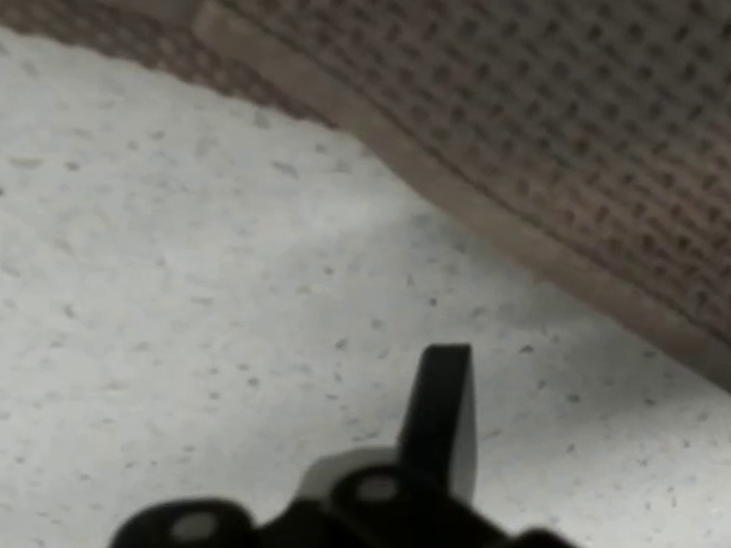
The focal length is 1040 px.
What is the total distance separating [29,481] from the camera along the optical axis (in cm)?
24.3

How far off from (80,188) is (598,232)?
0.278ft

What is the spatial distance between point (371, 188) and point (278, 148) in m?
0.016

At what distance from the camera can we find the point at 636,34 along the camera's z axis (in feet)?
0.407

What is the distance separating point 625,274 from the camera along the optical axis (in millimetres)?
154

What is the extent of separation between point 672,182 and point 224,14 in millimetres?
64

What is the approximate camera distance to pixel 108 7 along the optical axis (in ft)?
0.473

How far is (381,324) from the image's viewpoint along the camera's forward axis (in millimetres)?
200

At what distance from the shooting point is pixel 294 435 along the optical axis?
227 mm

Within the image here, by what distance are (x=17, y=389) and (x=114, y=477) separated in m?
0.034

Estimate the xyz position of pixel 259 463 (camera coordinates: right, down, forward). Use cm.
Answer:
(-2.2, 4.1, 23.5)

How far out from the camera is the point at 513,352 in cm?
20.5

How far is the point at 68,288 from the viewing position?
0.197m

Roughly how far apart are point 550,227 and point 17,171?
0.280 feet

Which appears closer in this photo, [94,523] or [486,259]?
[486,259]

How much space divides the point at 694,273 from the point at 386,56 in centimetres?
5.5

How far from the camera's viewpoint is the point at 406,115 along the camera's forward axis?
0.474ft

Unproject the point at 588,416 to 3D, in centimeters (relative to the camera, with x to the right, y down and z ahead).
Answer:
(4.8, 3.1, 21.9)

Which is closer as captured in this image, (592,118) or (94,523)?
(592,118)

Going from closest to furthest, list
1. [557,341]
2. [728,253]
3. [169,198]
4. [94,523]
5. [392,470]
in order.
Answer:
[392,470] → [728,253] → [169,198] → [557,341] → [94,523]

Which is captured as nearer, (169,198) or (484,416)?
(169,198)

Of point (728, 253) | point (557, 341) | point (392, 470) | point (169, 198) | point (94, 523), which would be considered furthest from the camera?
point (94, 523)

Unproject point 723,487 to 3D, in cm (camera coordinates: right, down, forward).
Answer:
(8.5, 5.1, 23.7)
